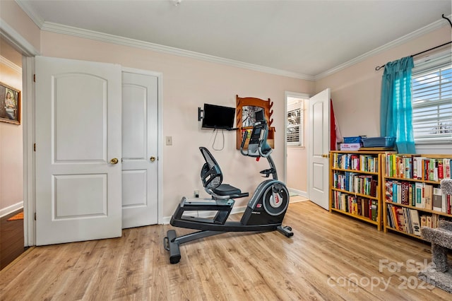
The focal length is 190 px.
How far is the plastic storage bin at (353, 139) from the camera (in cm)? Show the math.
Endpoints: (343, 139), (361, 139)
Physical size ~ 28.5 cm
Size in the image = 361 - 343 = 18 px
Distance from the camera = focal length * physical size / size in the image = 190 * 28.5 / 18 = 300.8 cm
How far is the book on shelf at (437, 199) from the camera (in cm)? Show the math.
Endpoints: (437, 188), (437, 211)
Physical size ~ 24.1 cm
Size in the image = 211 - 188 = 23 px
Distance from the camera = focal length * physical size / size in the image = 190 * 24.1 / 23 = 199.1 cm
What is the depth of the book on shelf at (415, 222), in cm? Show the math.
Endpoints: (413, 209), (416, 235)
Physical size ~ 28.9 cm
Size in the image = sqrt((416 - 413)**2 + (235 - 209)**2) = 26 px
Distance from the camera = focal length * physical size / size in the image = 190 * 28.9 / 26 = 211.2 cm
